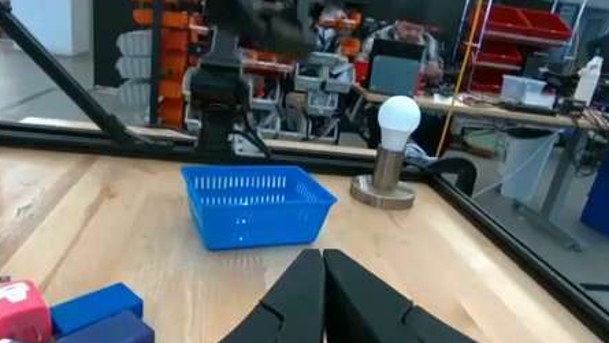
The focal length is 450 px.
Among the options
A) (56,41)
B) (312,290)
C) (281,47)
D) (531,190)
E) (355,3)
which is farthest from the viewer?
(56,41)

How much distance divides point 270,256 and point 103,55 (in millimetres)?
3475

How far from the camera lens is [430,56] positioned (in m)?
2.307

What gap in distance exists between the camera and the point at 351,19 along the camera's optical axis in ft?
7.153

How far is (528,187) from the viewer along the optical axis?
299.4 cm

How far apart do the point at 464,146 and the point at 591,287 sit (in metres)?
1.714

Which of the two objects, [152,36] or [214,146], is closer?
[214,146]

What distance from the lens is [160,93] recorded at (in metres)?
2.580

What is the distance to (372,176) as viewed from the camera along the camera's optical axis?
67.0 cm

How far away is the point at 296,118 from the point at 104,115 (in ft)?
5.259

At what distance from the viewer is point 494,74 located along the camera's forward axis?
12.020 ft

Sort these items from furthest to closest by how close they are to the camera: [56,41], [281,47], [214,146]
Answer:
[56,41] > [214,146] > [281,47]

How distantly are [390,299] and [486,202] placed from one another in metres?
3.168

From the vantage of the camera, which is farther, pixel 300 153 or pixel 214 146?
pixel 300 153

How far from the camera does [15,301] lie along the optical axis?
0.283 metres

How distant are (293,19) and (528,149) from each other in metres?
2.902

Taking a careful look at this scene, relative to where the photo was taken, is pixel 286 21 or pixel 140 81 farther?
pixel 140 81

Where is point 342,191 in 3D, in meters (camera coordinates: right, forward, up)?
(0.056, 0.676, -0.032)

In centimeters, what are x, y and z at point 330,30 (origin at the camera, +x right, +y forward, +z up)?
(12.1, 219.3, 68.0)

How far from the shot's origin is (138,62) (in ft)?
8.457

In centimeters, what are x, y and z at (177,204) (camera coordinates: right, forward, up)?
(-16.0, 54.8, -4.1)

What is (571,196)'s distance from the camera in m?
3.212

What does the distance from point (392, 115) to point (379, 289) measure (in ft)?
1.861
